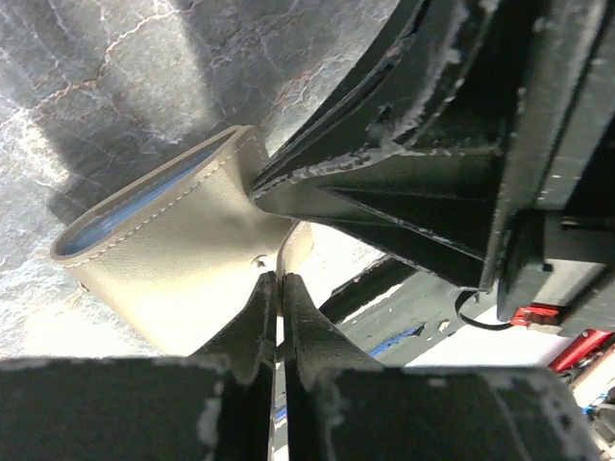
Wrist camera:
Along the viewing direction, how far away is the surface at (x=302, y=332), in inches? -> 3.6 inches.
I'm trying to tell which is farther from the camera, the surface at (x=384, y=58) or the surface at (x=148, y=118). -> The surface at (x=148, y=118).
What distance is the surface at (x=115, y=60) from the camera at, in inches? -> 4.4 inches.
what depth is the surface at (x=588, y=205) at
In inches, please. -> 2.9 inches.
